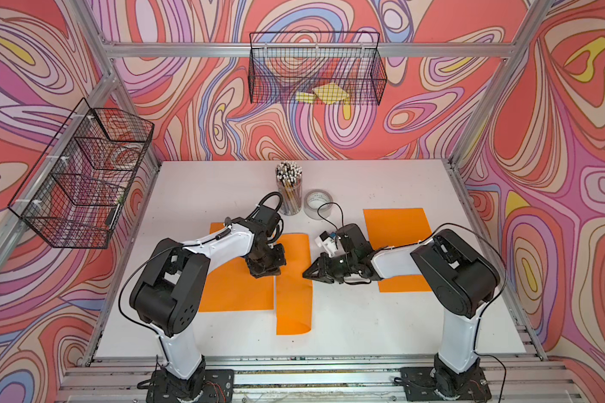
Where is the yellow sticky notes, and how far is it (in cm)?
(330, 92), 93.3 cm
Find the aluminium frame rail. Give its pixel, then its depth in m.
(363, 380), 0.772 m
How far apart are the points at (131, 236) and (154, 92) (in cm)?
49.4
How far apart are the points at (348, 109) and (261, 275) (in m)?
0.64
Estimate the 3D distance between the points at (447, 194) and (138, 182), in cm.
113.0
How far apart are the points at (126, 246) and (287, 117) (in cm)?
70.7
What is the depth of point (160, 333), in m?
0.52
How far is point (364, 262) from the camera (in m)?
0.75
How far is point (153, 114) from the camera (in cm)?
109.6
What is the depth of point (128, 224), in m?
1.08
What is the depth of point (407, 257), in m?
0.61
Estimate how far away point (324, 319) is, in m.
0.85
